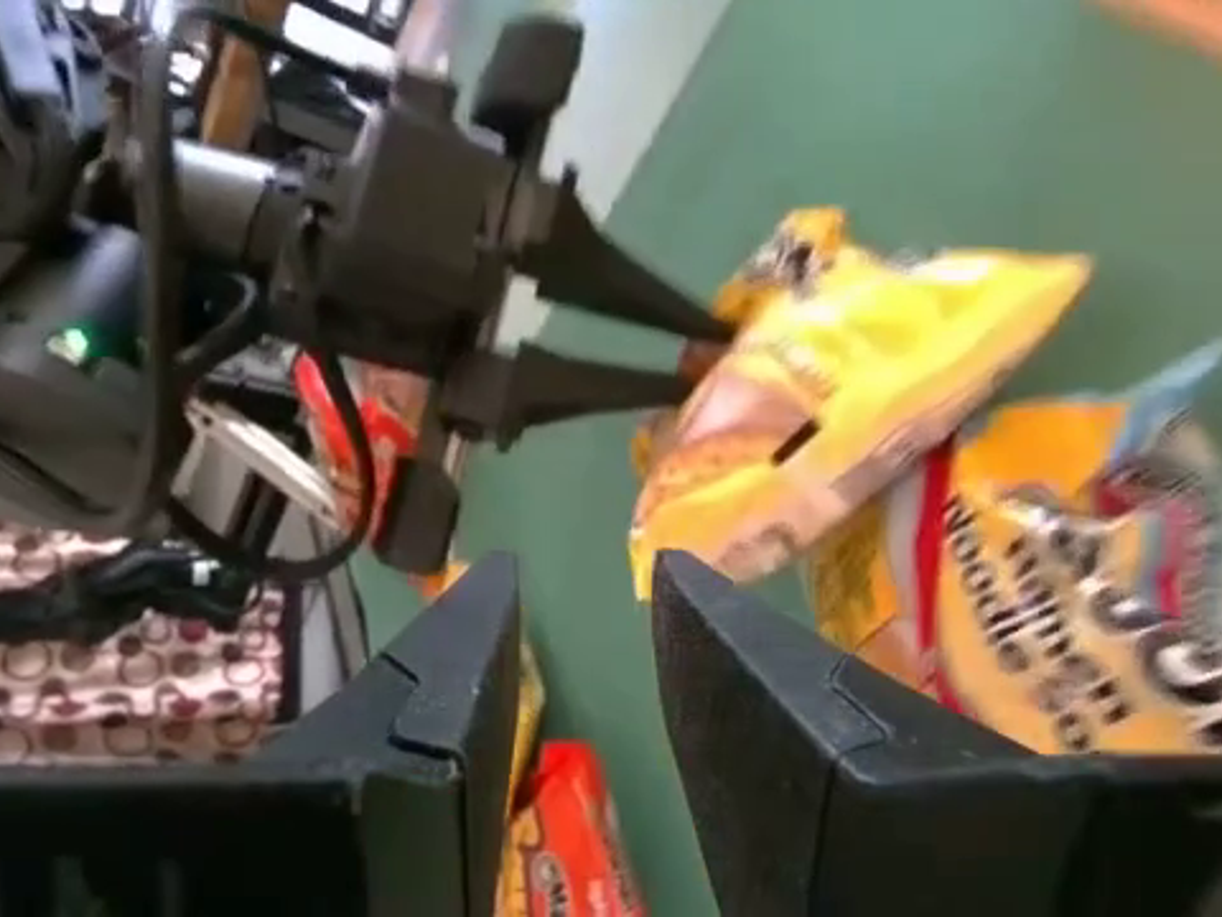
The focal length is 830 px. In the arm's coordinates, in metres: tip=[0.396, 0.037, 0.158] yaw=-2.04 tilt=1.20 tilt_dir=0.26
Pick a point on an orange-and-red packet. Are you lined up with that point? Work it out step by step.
Orange-and-red packet: at (1090, 610)
Spot straight below the gripper: (1057, 667)
Gap right in the picture ≈ 0.008 m
Gap up in the picture ≈ 0.010 m
Picture right, in the arm's axes = (cos(yaw), sin(yaw)) = (cos(-2.04), sin(-2.04)) = (-0.452, -0.892)
Picture up, in the arm's axes = (-sin(yaw), cos(yaw)) = (0.892, -0.452)
Move = gap right * picture right + gap up * picture up = 0.008 * (-0.452, -0.892) + 0.010 * (0.892, -0.452) = (0.005, -0.012) m
Target = tip + move = (0.396, 0.037) + (0.005, -0.012) = (0.401, 0.025) m
Length of the move = sqrt(0.005^2 + (-0.012)^2) = 0.013 m
Lined up (within 0.02 m)? 0.013 < 0.02, so yes
